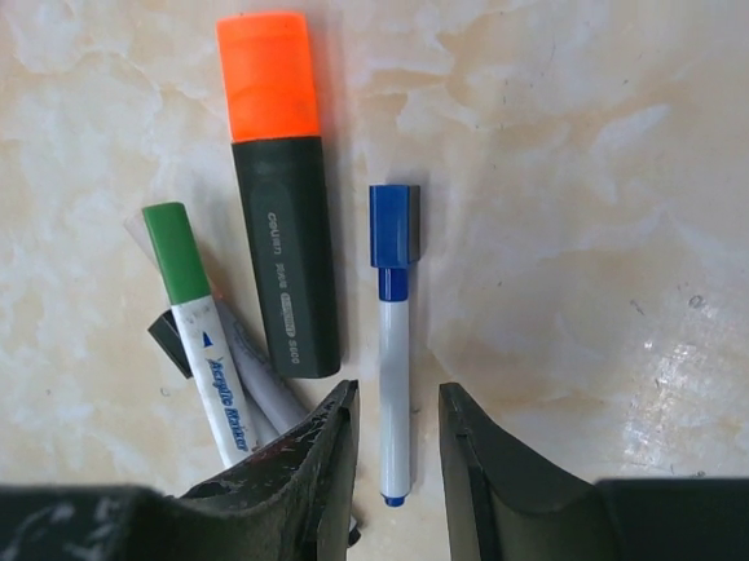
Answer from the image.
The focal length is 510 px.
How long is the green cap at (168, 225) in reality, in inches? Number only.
1.1
